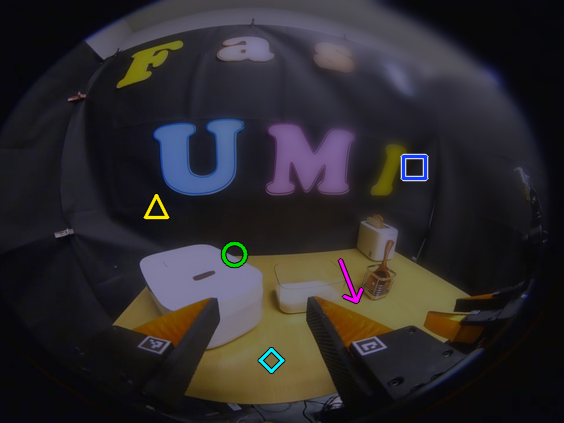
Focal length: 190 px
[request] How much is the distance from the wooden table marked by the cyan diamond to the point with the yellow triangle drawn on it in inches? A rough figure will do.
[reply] 28 inches
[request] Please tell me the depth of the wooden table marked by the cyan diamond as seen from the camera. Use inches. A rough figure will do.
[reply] 11 inches
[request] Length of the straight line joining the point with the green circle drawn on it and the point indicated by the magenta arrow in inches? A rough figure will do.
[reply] 22 inches
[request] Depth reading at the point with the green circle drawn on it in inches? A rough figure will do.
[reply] 32 inches
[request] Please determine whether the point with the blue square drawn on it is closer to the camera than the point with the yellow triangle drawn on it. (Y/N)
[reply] N
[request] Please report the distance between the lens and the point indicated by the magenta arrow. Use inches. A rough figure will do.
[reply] 20 inches
